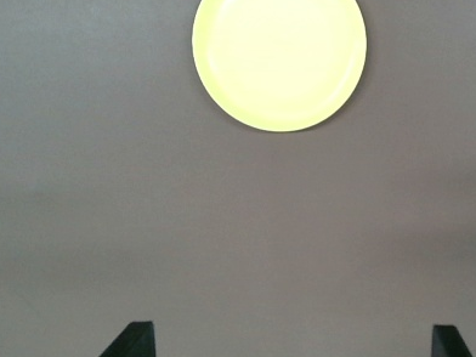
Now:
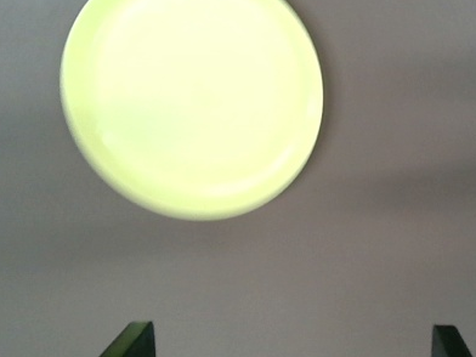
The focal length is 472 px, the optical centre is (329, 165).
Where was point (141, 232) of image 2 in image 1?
[224, 144]
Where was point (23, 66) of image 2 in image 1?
[165, 16]
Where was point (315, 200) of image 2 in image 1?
[352, 131]
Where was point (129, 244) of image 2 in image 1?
[214, 153]
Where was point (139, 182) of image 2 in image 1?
[230, 105]
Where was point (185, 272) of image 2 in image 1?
[251, 179]
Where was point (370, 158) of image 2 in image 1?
[393, 103]
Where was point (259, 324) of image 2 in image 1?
[300, 226]
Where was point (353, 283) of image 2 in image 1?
[373, 198]
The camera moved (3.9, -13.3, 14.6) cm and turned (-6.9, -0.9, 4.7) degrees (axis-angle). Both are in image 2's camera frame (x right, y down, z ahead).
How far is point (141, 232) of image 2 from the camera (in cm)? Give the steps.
In image 1: (224, 144)
Lens distortion: small
Corrected for the turn = (224, 144) rotated by (6.9, 0.9, -4.7) degrees = (227, 95)
Parallax in y = 95 − 232 = -137 px
Pixels from centre = 95 − 165 = -70 px
Depth = (focal length × move down − pixels from centre × move ahead) / parallax = (472 × (-13.3) − (-70) × 14.6) / (-137) = (-6277.6 − (-1022)) / (-137) = -5255.6 / (-137) = 38.4 cm
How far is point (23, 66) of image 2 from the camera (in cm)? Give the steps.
In image 1: (165, 16)
Lens distortion: small
Corrected for the turn = (165, 16) rotated by (6.9, 0.9, -4.7) degrees = (152, -34)
Parallax in x = 152 − 23 = 129 px
Pixels from centre = 152 − 329 = -177 px
Depth = (focal length × move right − pixels from centre × move ahead) / parallax = (472 × 3.9 − (-177) × 14.6) / 129 = (1840.8 − (-2584.2)) / 129 = 4425 / 129 = 34.3 cm
